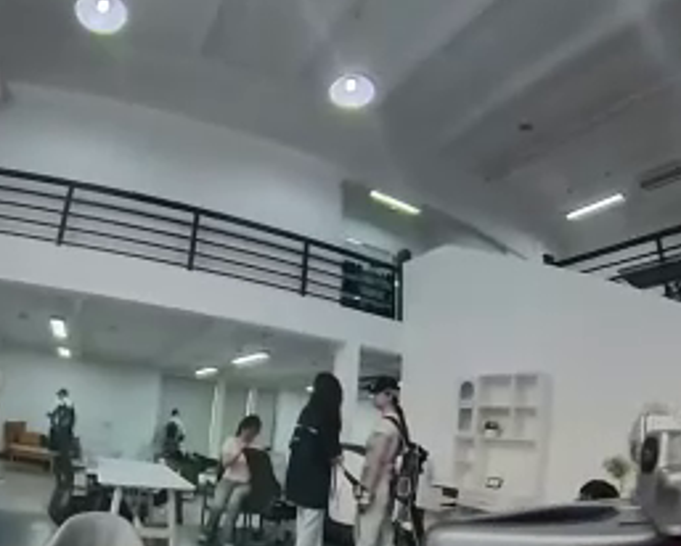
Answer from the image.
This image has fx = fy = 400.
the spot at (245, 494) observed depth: 3.031 metres
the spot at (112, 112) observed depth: 4.307 metres
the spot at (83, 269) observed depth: 3.404 metres
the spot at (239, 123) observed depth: 5.064 metres
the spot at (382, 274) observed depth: 5.868 metres
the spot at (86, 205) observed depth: 3.740 metres
